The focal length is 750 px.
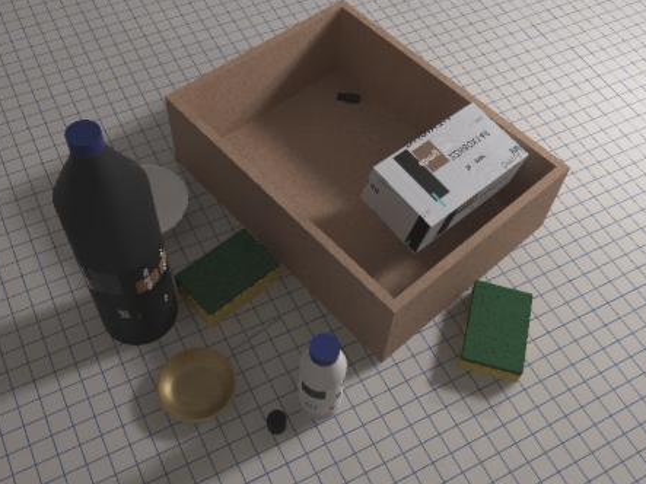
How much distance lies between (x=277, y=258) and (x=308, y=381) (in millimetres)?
222

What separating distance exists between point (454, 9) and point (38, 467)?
0.918 m

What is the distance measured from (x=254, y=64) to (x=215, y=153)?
0.158m

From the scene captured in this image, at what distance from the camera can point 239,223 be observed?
37.91 inches

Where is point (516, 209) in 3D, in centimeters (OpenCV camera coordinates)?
(22.1, -3.7, 84.5)

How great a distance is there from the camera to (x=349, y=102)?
1088 millimetres

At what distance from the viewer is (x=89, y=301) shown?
890 mm

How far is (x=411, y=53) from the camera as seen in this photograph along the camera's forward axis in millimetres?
983

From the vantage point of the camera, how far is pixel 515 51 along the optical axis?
1.173m

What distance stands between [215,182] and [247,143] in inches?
4.28

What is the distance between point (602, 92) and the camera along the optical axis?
1130 millimetres

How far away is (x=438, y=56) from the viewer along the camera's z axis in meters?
1.159

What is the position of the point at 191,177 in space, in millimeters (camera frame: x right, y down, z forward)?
(-176, -87, 1002)

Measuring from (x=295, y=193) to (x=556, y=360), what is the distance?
39.0 centimetres

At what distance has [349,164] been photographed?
1.024 meters

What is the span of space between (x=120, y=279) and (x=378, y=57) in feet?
1.632

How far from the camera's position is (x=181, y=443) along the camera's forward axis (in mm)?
799

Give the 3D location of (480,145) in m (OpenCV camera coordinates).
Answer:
(0.182, -0.112, 0.858)
